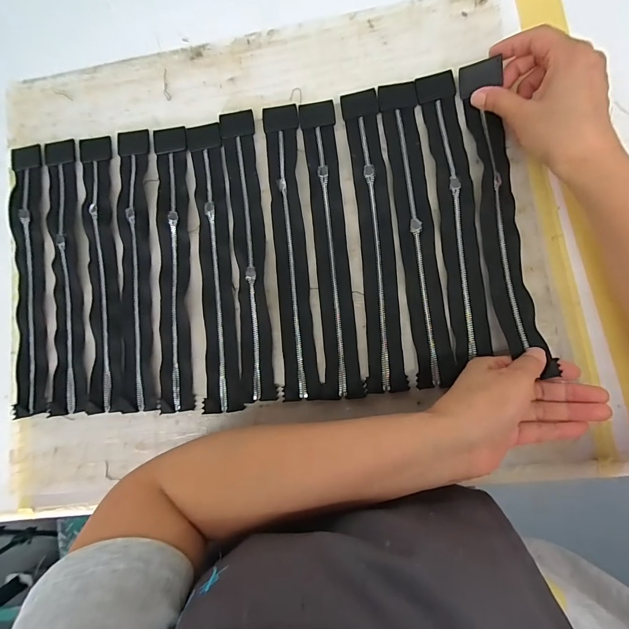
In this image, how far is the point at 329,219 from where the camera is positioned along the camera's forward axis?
33.2 cm

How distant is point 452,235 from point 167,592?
33.4 cm

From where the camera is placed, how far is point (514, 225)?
0.307 metres

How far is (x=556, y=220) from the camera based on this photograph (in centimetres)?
30.8

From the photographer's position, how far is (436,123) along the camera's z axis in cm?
32.7

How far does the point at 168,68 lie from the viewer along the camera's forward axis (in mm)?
369

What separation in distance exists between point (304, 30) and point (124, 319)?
0.354 metres

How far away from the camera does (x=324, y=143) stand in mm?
338

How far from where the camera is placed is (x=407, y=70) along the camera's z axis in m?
0.334

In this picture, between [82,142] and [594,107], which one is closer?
[594,107]

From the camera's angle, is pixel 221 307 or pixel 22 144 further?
pixel 22 144

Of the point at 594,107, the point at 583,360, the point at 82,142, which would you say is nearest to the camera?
the point at 594,107

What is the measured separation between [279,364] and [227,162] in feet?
0.705

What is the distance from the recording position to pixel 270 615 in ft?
0.480

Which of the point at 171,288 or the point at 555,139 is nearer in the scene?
the point at 555,139

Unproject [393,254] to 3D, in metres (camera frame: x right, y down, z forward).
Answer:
(0.075, -0.057, 0.321)

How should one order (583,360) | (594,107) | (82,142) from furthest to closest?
(82,142) → (583,360) → (594,107)

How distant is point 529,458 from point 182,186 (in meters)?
0.414

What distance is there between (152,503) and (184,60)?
0.425 metres

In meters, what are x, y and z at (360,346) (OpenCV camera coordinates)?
(0.043, 0.029, 0.313)

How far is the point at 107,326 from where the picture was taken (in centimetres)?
35.0

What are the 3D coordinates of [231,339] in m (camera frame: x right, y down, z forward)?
(-0.081, 0.025, 0.331)

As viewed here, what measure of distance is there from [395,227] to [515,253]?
10.9 cm
